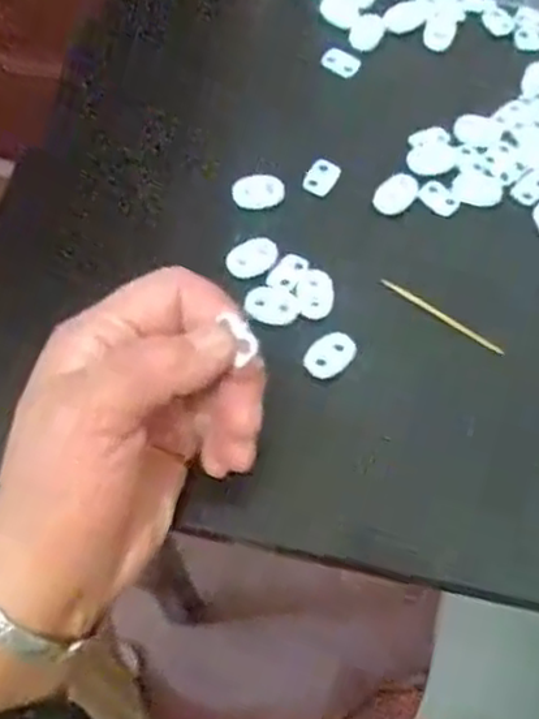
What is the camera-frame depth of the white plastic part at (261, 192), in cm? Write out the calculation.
Edge pixels: (231, 192), (285, 192)
Actual size across the line of sight: about 2.5 cm
Size in the image = 285 - 231 = 54 px
Focal length: about 830 px
Distance from the camera = focal length * actual size / size in the image = 830 * 2.5 / 54 = 38.4 cm
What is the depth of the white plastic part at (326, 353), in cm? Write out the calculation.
Edge pixels: (310, 375), (349, 336)
Actual size across the line of sight: about 2.3 cm
Size in the image = sqrt((349 - 310)^2 + (375 - 336)^2) = 55 px
Distance from the camera = focal length * actual size / size in the image = 830 * 2.3 / 55 = 34.7 cm
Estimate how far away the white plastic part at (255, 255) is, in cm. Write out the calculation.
Edge pixels: (227, 270), (276, 246)
Actual size across the line of sight: about 2.4 cm
Size in the image = sqrt((276 - 227)^2 + (270 - 246)^2) = 55 px
Distance from the camera = focal length * actual size / size in the image = 830 * 2.4 / 55 = 36.2 cm
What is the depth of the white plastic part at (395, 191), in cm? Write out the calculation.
Edge pixels: (378, 212), (413, 176)
Actual size across the line of sight: about 2.3 cm
Size in the image = sqrt((413 - 378)^2 + (212 - 176)^2) = 50 px
Distance from the camera = focal length * actual size / size in the image = 830 * 2.3 / 50 = 38.2 cm
